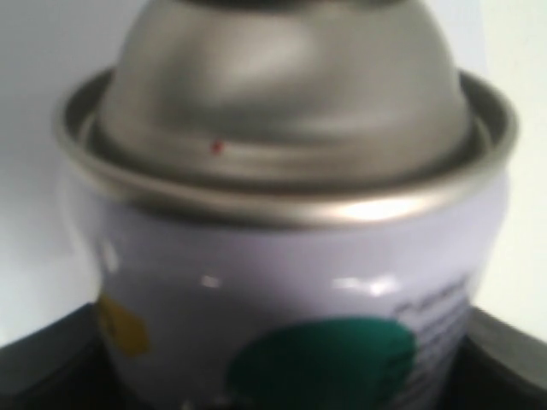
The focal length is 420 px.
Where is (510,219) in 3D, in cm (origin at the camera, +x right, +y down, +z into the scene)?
(12.6, 1.7, 22.6)

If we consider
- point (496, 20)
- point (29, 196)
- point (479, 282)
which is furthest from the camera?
point (479, 282)

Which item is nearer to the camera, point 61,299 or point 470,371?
point 470,371

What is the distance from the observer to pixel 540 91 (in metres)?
0.215

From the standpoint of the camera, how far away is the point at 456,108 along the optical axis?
8.39 inches

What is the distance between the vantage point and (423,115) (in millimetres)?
208

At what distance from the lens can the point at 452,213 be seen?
209 millimetres

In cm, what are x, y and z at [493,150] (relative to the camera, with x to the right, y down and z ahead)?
(11.3, -1.9, 21.7)

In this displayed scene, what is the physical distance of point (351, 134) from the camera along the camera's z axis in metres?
0.197

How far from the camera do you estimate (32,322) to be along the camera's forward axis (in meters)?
0.141

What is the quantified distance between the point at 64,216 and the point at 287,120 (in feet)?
0.322

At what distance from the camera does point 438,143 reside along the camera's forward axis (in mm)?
211

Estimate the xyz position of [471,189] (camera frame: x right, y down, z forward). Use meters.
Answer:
(0.100, 0.001, 0.213)

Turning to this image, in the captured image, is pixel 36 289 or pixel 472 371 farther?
pixel 36 289

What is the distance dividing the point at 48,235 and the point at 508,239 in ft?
0.723

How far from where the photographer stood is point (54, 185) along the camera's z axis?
5.30 inches

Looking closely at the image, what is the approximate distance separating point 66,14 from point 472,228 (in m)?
0.198

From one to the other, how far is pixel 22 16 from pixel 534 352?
5.86 inches

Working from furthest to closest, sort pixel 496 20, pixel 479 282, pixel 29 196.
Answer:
pixel 479 282 > pixel 496 20 > pixel 29 196

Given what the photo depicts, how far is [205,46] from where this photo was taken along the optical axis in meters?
0.180

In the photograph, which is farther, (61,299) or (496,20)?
(496,20)

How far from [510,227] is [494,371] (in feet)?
0.594

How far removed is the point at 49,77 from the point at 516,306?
259mm
